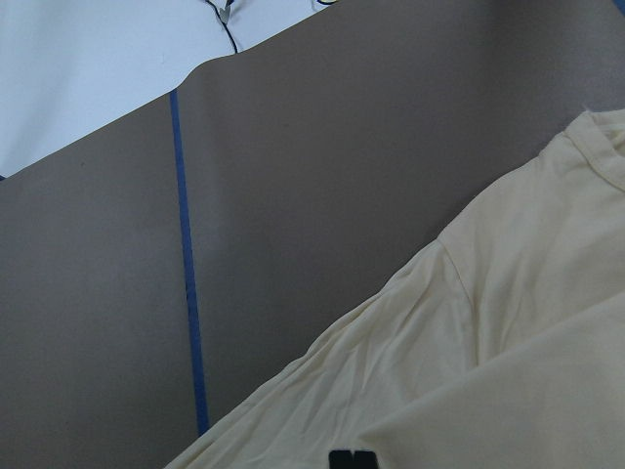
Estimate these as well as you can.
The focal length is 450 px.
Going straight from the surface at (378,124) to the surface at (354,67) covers 7.0 cm.
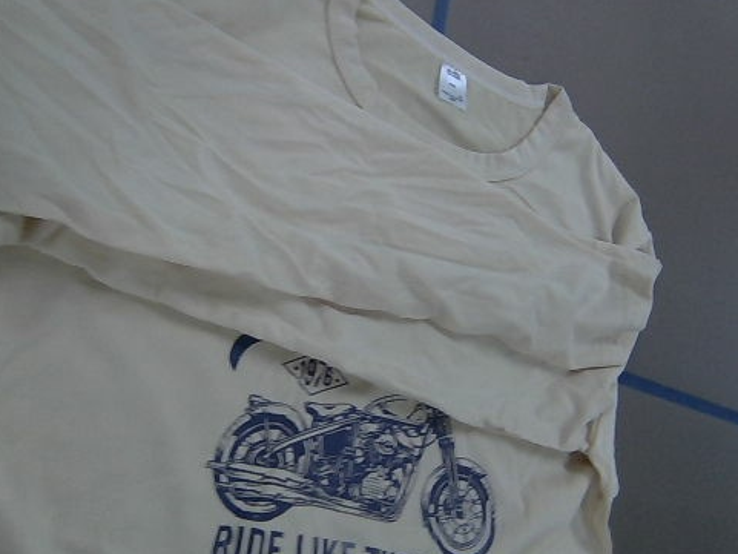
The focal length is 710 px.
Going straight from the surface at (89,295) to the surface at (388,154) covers 18.1 cm.
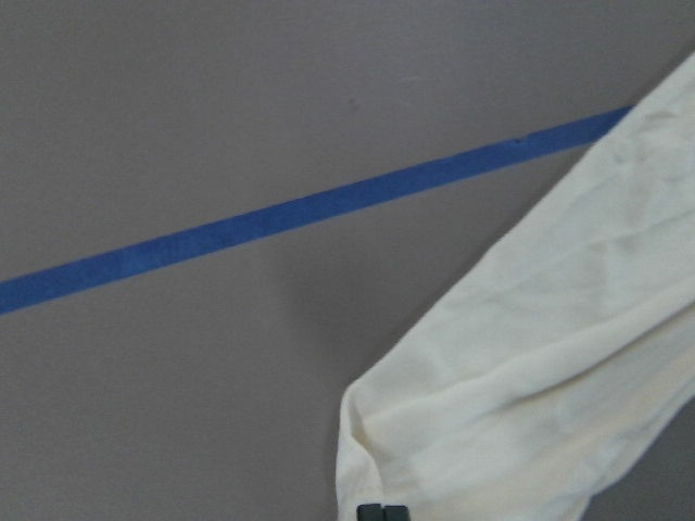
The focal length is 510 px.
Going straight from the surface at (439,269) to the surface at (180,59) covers 11.7 cm.
